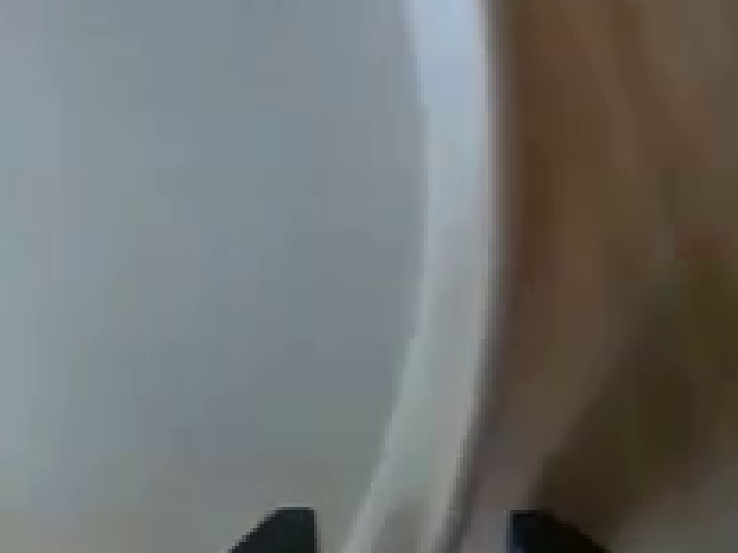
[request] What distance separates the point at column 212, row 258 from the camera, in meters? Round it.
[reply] around 0.11 meters
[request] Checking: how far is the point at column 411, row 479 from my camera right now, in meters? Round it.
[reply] around 0.10 meters
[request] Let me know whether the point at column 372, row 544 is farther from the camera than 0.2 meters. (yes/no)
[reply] no
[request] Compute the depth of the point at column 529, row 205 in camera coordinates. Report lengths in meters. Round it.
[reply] around 0.10 meters
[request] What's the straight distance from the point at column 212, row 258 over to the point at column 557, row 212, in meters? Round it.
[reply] around 0.03 meters
